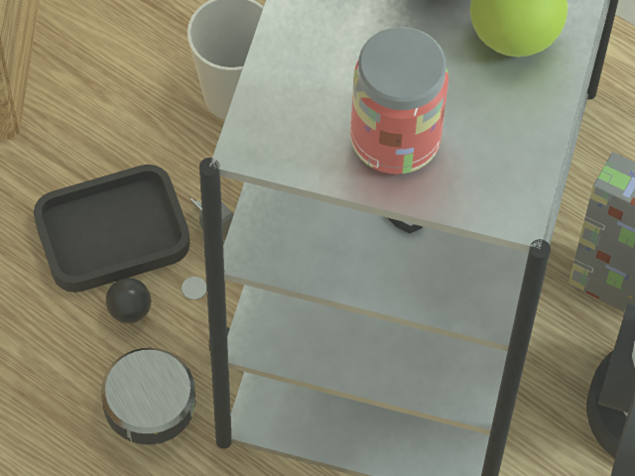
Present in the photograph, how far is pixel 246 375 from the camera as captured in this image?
6.941 feet

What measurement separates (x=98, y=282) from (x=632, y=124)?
54.6 cm

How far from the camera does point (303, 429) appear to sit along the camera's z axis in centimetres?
209.1

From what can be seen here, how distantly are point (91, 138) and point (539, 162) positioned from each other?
0.70 meters

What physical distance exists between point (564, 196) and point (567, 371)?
0.18 metres

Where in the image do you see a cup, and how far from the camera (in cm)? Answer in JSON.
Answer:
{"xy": [222, 46], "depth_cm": 224.1}

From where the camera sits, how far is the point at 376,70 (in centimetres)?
156.1

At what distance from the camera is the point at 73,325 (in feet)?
7.04

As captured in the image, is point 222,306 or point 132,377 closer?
point 222,306

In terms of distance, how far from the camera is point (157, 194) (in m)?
2.21

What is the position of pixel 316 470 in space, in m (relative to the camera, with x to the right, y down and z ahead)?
(-0.001, 0.211, 2.084)

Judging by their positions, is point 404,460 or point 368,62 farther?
point 404,460

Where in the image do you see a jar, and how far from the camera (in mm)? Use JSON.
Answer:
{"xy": [399, 100], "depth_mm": 1552}

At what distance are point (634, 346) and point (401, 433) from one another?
24.2 centimetres

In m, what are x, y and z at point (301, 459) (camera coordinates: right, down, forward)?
(-0.015, 0.201, 2.084)

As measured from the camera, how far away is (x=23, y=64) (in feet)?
7.33

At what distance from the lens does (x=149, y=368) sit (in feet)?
6.86

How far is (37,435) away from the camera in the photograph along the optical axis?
2095 millimetres
